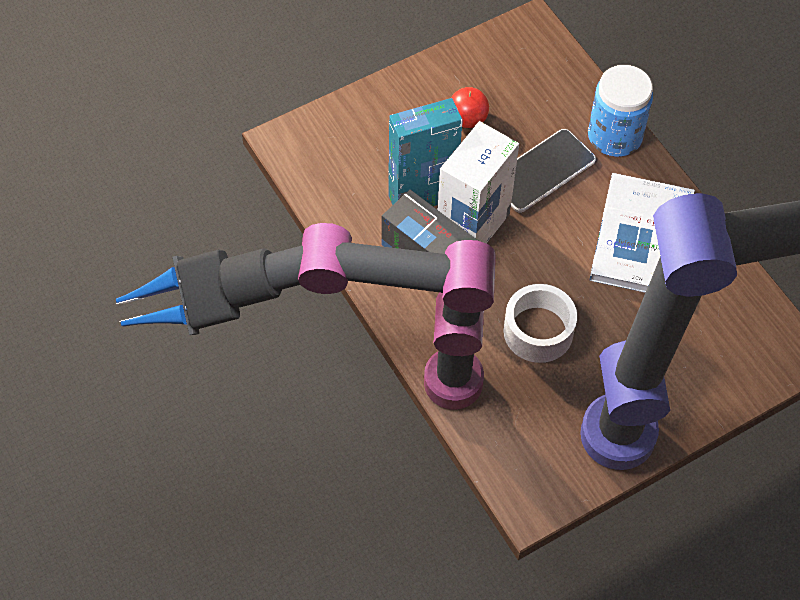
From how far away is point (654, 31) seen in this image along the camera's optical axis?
3228mm

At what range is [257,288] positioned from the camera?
1.892 metres

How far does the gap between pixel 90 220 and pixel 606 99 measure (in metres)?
1.195

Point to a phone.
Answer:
(548,168)

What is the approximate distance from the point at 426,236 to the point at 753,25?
1.412m

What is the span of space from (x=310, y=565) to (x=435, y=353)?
70.7 centimetres

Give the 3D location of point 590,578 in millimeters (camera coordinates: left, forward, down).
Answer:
(-322, 2631, 471)

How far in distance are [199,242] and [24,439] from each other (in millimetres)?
499

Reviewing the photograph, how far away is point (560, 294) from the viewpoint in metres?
2.102

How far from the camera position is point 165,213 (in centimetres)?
298.7

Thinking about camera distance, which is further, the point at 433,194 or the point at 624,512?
the point at 624,512

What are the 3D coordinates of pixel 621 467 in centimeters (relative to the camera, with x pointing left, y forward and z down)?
(-28.7, 201.6, 21.7)

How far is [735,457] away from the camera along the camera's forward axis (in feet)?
9.011

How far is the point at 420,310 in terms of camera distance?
214.2 cm

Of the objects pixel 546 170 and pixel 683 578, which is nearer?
pixel 546 170

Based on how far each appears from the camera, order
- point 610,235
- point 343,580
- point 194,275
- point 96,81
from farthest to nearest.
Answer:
point 96,81 → point 343,580 → point 610,235 → point 194,275

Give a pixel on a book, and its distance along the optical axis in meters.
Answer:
[630, 232], 2.187 meters

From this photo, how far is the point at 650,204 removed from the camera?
2.211 metres

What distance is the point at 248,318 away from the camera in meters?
2.874
